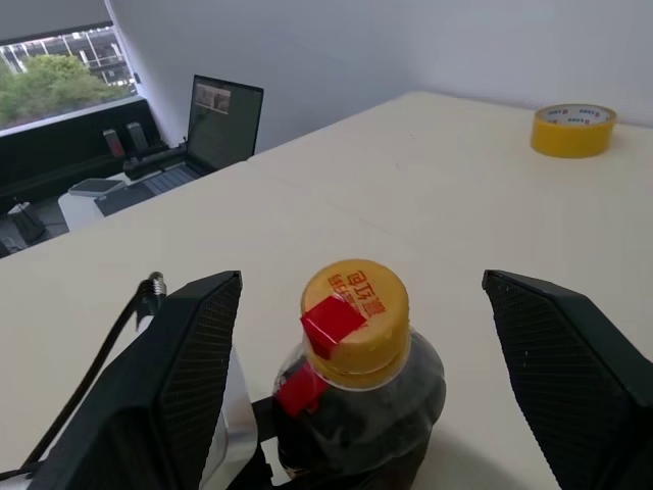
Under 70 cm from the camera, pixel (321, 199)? yes
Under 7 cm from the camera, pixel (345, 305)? no
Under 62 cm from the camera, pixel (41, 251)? yes
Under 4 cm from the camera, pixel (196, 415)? no
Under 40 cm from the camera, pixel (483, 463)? yes
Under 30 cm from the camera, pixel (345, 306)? yes
